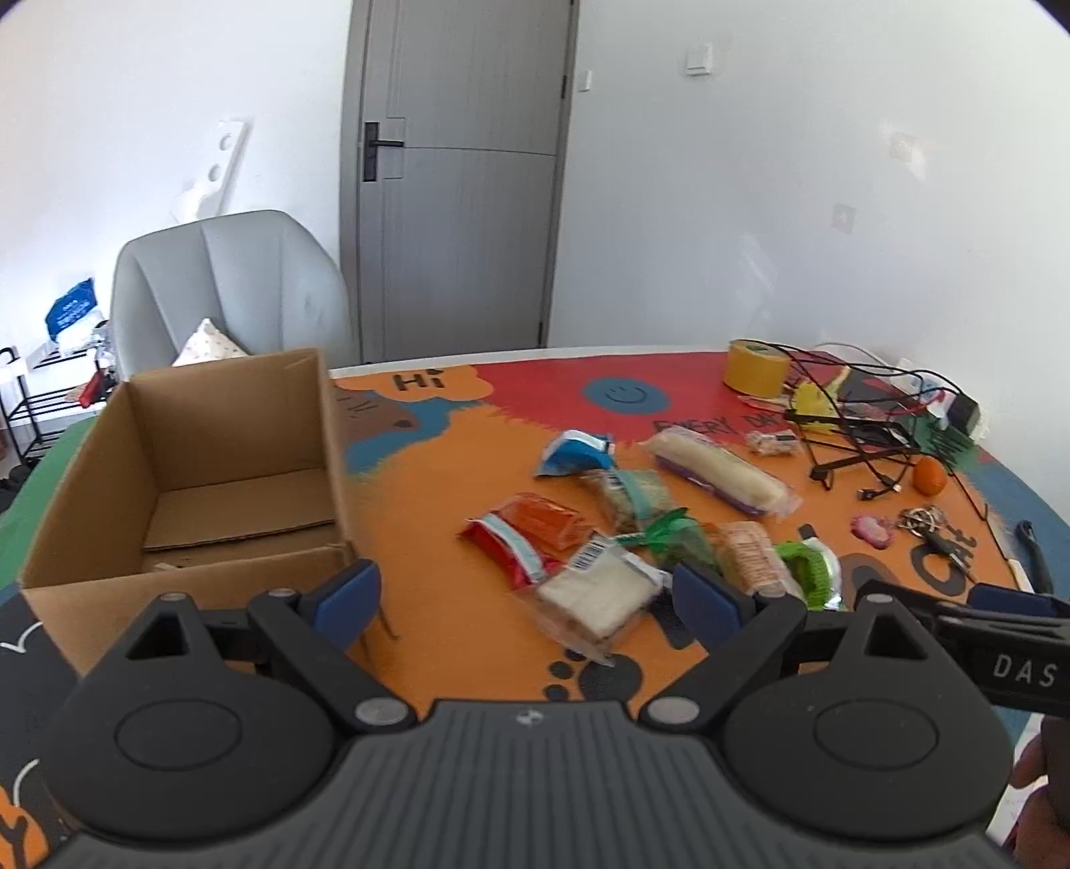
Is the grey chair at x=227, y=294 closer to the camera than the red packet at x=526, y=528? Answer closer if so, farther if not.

farther

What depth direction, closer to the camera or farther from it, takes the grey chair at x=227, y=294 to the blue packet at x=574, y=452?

closer

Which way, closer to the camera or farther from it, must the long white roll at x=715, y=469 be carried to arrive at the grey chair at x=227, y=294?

farther

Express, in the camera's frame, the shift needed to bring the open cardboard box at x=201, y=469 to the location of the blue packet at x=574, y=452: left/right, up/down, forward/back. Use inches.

11.0 to the right, 0.5 up and 2.3 forward

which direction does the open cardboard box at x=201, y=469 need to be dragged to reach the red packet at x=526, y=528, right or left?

right

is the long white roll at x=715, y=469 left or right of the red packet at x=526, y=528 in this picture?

right

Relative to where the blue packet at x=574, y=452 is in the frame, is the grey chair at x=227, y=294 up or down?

up

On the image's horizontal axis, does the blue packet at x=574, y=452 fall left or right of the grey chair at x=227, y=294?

right

